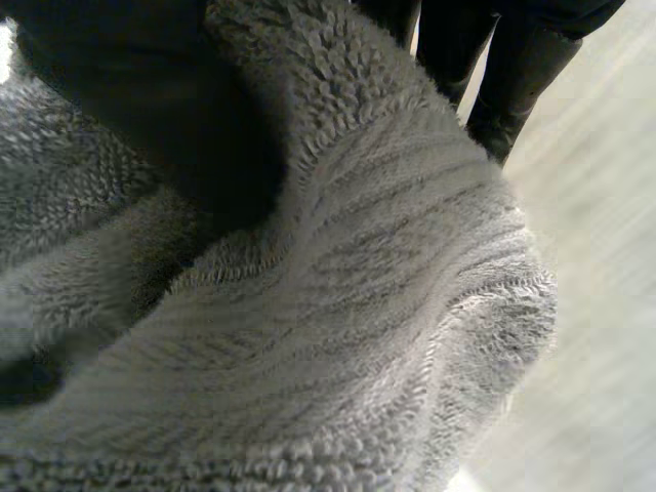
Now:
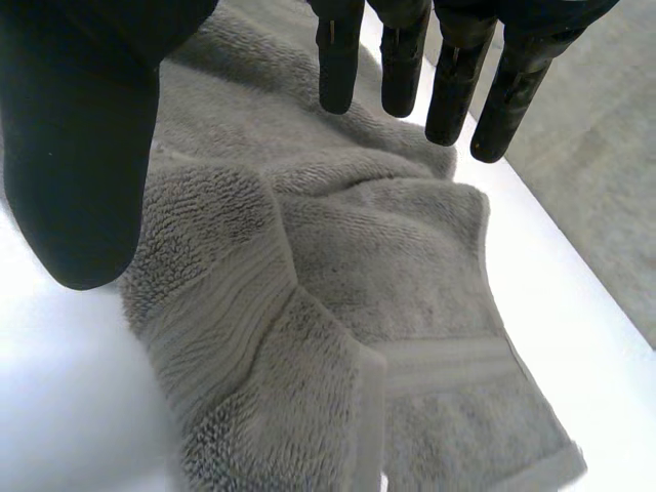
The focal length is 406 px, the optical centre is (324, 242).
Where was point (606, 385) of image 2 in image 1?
out of view
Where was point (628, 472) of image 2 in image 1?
out of view
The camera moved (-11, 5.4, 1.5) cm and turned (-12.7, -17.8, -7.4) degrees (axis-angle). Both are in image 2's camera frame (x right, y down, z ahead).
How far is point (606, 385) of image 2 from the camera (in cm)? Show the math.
Match in image 1: out of view, so can't triangulate
Depth ≈ 38.9 cm
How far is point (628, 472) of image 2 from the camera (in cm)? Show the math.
Match in image 1: out of view, so can't triangulate
Depth ≈ 31.6 cm
